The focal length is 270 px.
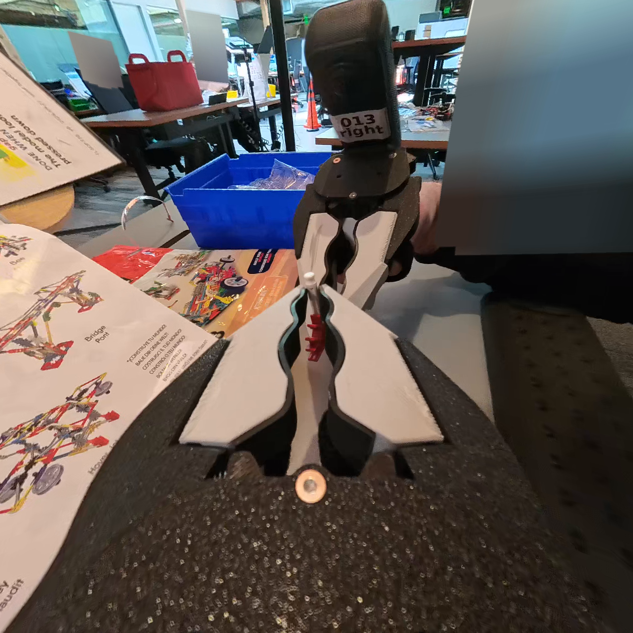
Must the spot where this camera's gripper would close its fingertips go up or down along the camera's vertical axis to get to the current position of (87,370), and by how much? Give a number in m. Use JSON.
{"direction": "down", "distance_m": 0.040}

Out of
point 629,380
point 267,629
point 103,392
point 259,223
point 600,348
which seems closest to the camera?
point 267,629

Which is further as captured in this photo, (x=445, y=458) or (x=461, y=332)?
(x=461, y=332)

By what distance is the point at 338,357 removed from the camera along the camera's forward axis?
9.7cm

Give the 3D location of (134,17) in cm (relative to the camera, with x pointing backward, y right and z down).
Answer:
(-497.0, -341.5, -558.7)

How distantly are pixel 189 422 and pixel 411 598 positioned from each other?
56mm

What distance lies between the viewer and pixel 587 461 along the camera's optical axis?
17.8 cm

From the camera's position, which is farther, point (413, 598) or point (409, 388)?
point (409, 388)

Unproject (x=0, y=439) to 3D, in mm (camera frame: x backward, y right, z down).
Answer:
(-98, -116, 45)

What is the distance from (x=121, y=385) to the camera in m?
0.12

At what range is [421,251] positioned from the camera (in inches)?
10.81

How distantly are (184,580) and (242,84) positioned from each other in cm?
338.6

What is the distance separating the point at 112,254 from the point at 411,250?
49.0cm

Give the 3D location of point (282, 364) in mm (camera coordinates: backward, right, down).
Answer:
(-84, -11, 15)

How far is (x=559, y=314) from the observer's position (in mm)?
281

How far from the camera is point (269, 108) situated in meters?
2.98

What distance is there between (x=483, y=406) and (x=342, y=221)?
7.90 inches

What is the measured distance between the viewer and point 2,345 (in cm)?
11.0

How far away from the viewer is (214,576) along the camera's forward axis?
0.134 ft

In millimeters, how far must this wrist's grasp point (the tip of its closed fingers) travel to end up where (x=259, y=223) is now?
300

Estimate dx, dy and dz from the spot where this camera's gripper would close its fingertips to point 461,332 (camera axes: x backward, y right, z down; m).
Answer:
(-0.143, 0.161, 0.033)

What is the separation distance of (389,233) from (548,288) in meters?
0.23

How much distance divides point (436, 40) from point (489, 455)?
2662mm

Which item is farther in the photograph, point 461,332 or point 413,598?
point 461,332

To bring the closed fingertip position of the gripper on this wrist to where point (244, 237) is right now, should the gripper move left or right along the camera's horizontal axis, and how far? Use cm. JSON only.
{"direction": "left", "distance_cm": 11.7}

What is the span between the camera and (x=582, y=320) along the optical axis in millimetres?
274

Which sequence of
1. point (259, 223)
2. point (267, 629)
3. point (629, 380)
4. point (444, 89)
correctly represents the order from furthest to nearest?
1. point (444, 89)
2. point (629, 380)
3. point (259, 223)
4. point (267, 629)
